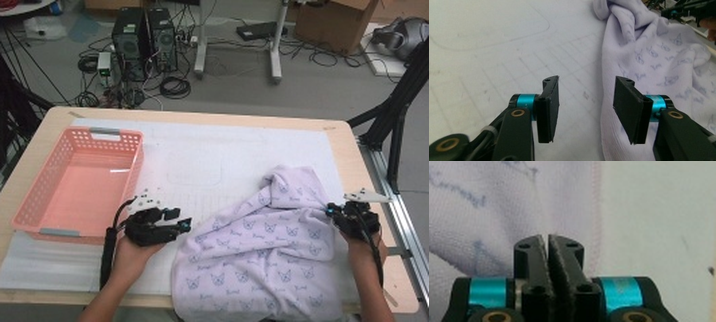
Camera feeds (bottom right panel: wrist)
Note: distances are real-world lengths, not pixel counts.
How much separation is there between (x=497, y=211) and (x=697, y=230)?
91 millimetres

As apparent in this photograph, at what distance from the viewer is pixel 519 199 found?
0.405 ft

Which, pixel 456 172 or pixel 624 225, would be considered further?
pixel 624 225

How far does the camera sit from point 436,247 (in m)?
0.109

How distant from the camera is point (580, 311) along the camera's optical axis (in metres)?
0.077

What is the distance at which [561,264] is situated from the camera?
0.088 meters

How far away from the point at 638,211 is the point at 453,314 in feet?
0.355

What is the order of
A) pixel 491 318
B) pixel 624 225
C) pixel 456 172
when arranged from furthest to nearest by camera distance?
pixel 624 225 > pixel 456 172 > pixel 491 318

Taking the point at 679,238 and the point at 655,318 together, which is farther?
the point at 679,238

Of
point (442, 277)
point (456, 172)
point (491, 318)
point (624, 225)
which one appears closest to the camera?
point (491, 318)

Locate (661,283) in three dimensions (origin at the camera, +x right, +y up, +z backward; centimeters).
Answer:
(3.5, -1.7, -14.3)

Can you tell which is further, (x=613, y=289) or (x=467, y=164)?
(x=467, y=164)

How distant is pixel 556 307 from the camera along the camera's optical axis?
8.7 cm

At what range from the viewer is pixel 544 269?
86 mm

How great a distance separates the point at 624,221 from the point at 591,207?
0.057 feet

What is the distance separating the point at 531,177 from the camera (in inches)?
5.37

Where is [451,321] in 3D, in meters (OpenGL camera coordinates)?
(-0.026, -0.017, -0.070)

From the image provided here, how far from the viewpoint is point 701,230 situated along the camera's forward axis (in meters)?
0.163

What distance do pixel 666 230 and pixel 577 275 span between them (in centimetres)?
8.6

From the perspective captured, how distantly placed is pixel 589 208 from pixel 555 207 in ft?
0.055

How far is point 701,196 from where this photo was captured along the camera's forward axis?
0.574ft

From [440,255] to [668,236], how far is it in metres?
0.097

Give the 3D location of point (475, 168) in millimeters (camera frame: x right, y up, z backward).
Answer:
(-38, 29, -130)
